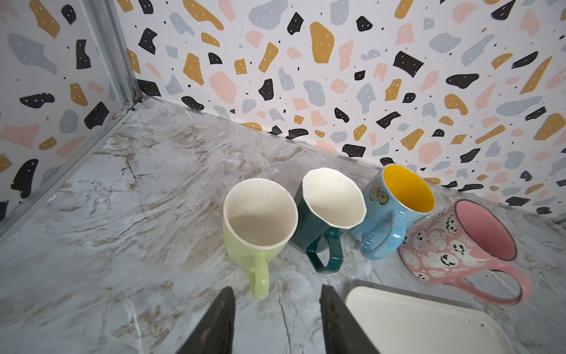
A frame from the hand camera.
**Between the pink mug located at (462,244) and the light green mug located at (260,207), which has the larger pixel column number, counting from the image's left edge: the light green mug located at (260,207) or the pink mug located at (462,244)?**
the pink mug

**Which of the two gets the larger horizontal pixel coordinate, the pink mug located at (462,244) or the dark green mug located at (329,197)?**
the pink mug

